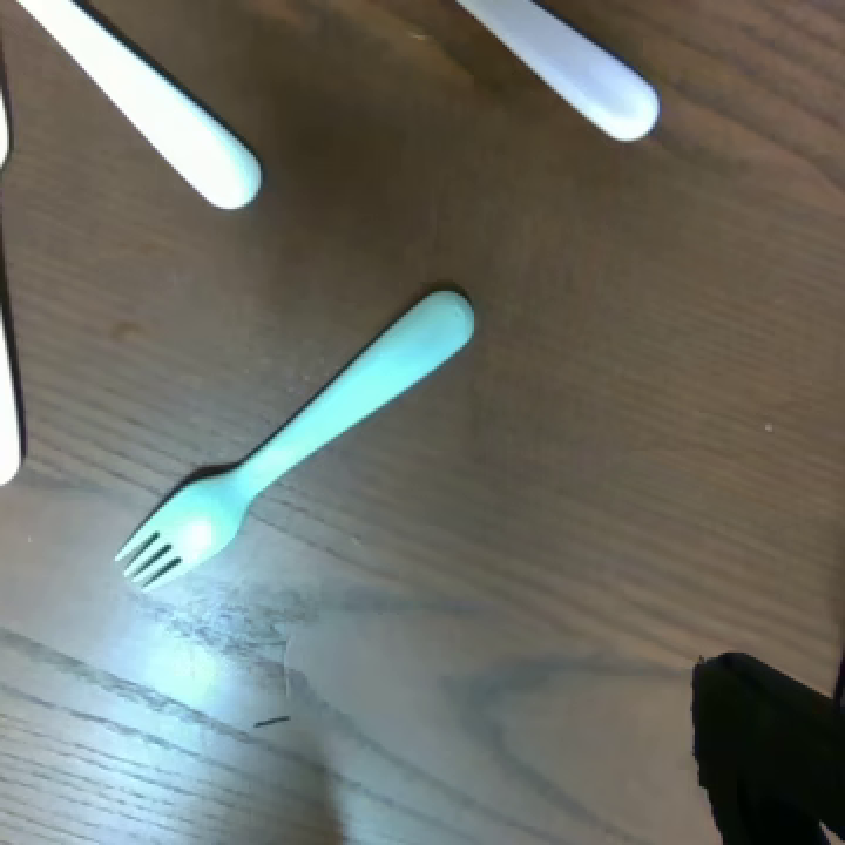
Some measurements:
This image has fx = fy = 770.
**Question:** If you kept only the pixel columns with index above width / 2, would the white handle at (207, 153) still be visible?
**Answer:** no

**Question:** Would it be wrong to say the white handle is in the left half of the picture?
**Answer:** no

